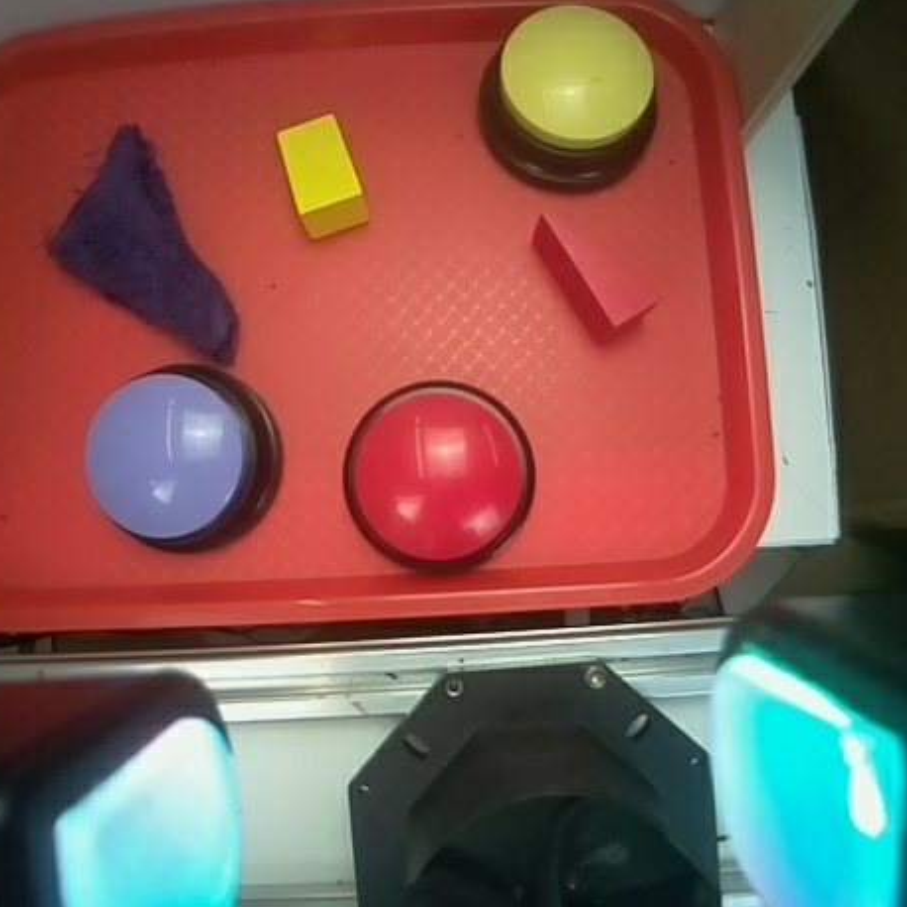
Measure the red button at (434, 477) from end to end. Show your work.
True span ≈ 8.5 cm
Opposite edges: (345, 477), (533, 477)
Apparent span = 533 − 345 = 188 px
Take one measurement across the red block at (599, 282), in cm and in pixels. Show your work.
True span ≈ 6.0 cm
Opposite edges: (553, 218), (630, 324)
Apparent span = √((630 − 553)² + (324 − 218)²) = 131 px
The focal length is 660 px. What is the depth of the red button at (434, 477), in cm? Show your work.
Depth = focal length × true span / apparent span = 660 × 8.5 / 188 = 29.8 cm
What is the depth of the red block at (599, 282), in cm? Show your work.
Depth = focal length × true span / apparent span = 660 × 6.0 / 131 = 30.2 cm
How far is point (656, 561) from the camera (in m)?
0.31
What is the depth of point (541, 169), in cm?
31.3
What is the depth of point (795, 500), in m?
0.32
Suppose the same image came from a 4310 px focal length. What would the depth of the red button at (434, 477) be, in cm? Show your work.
Depth = focal length × true span / apparent span = 4310 × 8.5 / 188 = 194.9 cm
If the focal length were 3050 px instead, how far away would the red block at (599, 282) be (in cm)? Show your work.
Depth = focal length × true span / apparent span = 3050 × 6.0 / 131 = 139.7 cm
